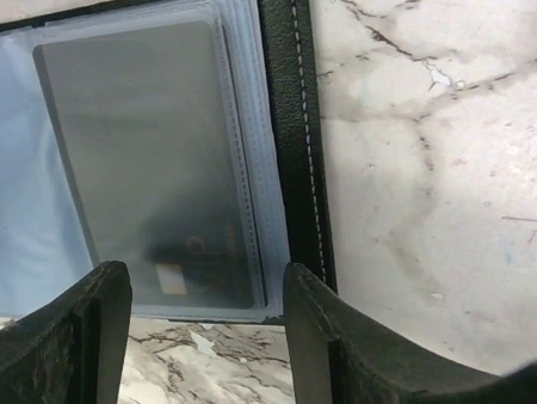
To drag the grey credit card at pixel (136, 86) toward the centre of the photo, which way should it be pulled, right or left?
right
Moving sideways, through which edge could the grey credit card at pixel (136, 86) leave the frame only after the longer trip: left or right?
right
